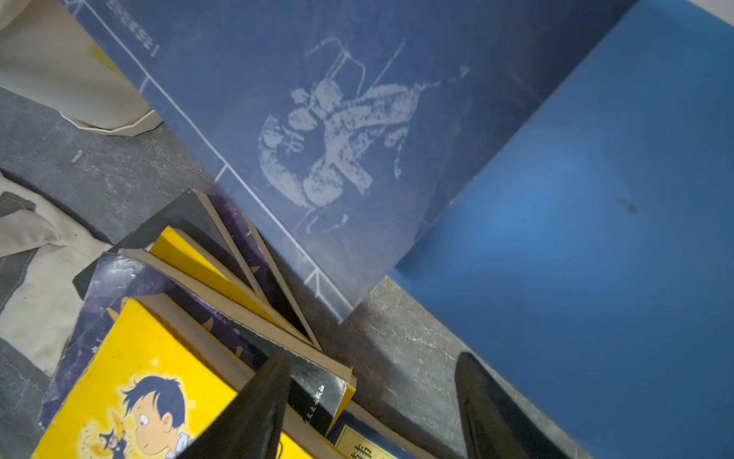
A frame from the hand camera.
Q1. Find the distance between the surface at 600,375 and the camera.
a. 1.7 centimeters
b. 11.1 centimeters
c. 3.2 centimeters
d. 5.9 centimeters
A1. b

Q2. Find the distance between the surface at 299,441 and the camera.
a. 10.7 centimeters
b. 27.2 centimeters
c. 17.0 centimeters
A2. c

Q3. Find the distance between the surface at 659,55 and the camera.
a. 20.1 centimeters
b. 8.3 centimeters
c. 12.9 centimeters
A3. c

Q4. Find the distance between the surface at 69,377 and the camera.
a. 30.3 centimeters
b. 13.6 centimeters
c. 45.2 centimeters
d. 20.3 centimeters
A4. d

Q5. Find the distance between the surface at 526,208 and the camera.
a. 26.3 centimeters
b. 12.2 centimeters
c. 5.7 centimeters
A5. b

